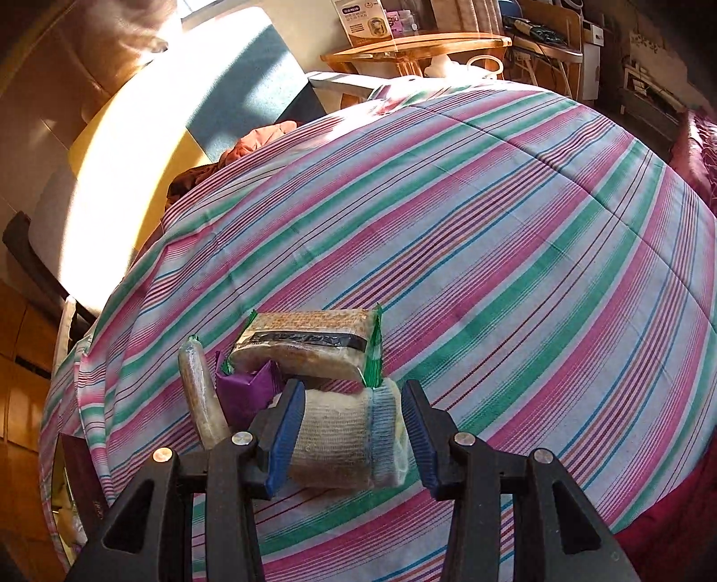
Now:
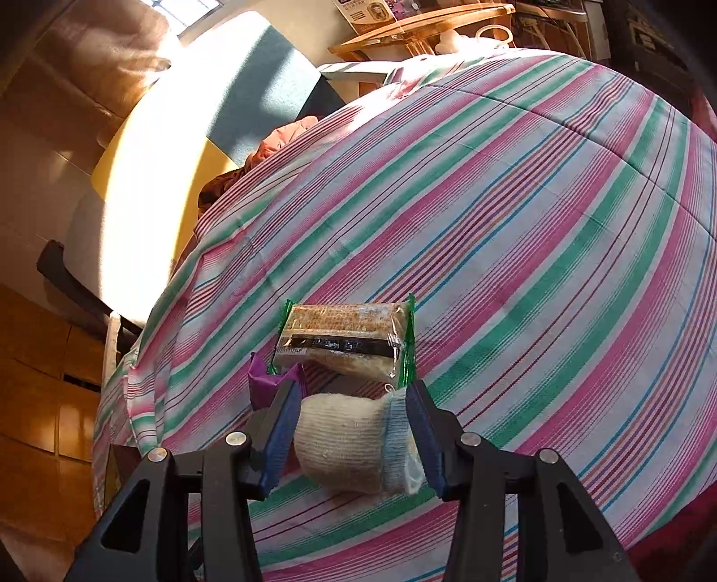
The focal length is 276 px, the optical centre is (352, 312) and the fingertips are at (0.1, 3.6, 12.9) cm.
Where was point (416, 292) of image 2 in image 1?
[375, 301]
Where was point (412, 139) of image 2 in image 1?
[388, 155]
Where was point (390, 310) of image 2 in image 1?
[357, 315]
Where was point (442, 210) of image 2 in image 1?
[408, 226]
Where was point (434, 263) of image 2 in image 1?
[396, 275]
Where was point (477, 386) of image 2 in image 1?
[430, 394]
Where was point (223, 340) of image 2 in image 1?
[179, 334]
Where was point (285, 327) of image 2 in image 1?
[250, 326]
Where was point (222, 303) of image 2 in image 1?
[180, 296]
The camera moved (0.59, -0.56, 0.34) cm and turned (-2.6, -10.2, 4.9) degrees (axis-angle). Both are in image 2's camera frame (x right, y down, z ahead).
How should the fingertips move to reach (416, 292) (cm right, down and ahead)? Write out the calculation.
Same point in image 1: (375, 301)
Lens distortion: small
Corrected for the turn = (375, 301) rotated by (2.6, 10.2, -4.9) degrees = (424, 284)
Disparity in x = 424 − 416 = 8 px, too small to triangulate
Estimated depth ≈ 18.3 cm
Right of the camera = (x − centre x) × depth / focal length = (416 − 352) × 18.3 / 276 = 4.2 cm
Down from the camera = (y − centre y) × depth / focal length = (292 − 312) × 18.3 / 276 = -1.3 cm
From the fingertips = (right, down, depth) − fingertips = (4.2, -1.3, 18.3) − (0.1, 3.6, 12.9) = (4.1, -4.9, 5.4) cm
Between the fingers? no
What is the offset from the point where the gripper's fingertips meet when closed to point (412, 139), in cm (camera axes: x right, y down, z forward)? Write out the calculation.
Same point in image 1: (388, 155)
Lens distortion: too large to triangulate
Estimated depth ≈ 24.5 cm
Right of the camera ≈ 6.4 cm
Down from the camera ≈ -18.4 cm
From the fingertips = (right, down, depth) − fingertips = (6.4, -18.4, 24.5) − (0.1, 3.6, 12.9) = (6.3, -22.0, 11.6) cm
Between the fingers? no
